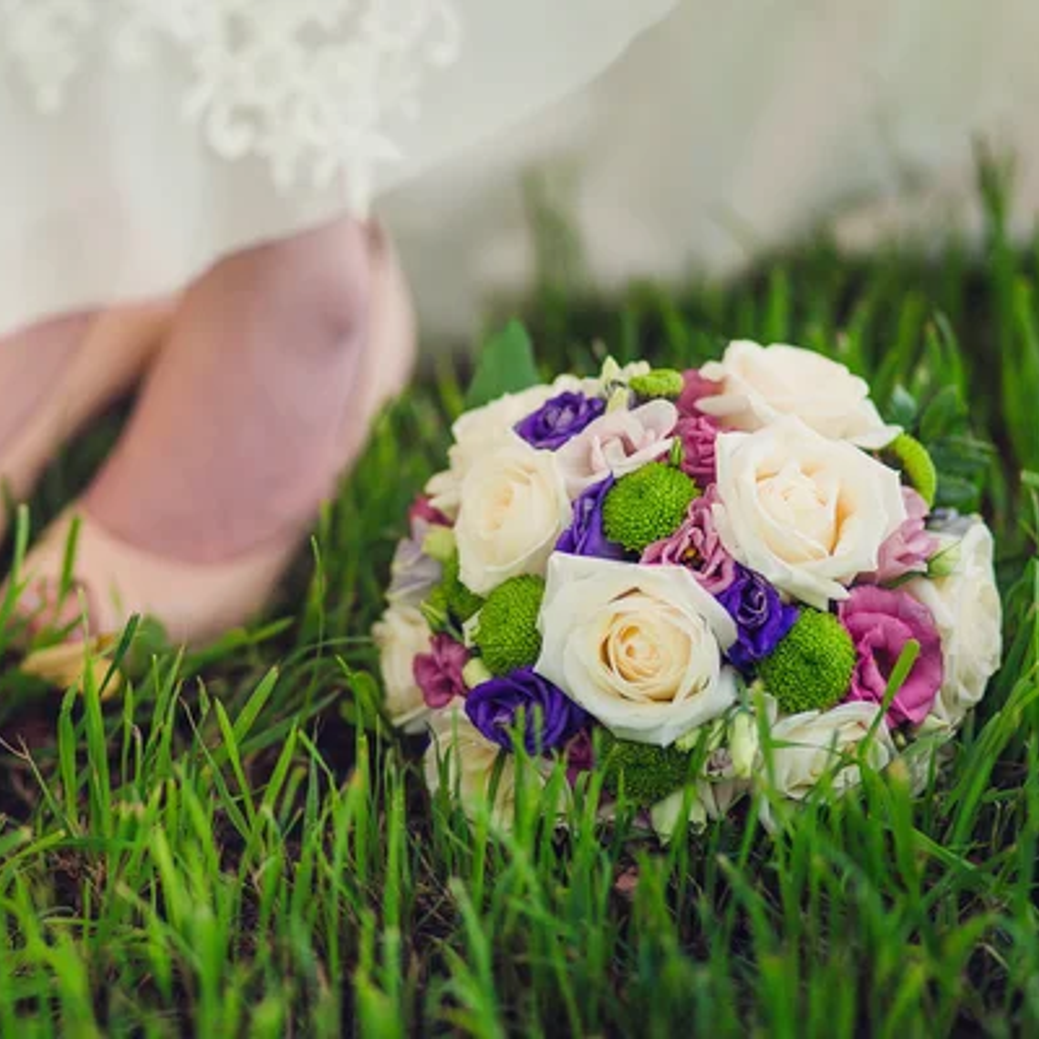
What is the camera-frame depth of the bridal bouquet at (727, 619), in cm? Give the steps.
Edge pixels: (373, 627), (1003, 627)
Actual span across the line of sight: about 32.4 cm
Span in pixels = 1003 - 373 = 630 px
Focal length: about 1460 px
Depth = focal length * actual span / span in pixels = 1460 * 32.4 / 630 = 75.1 cm
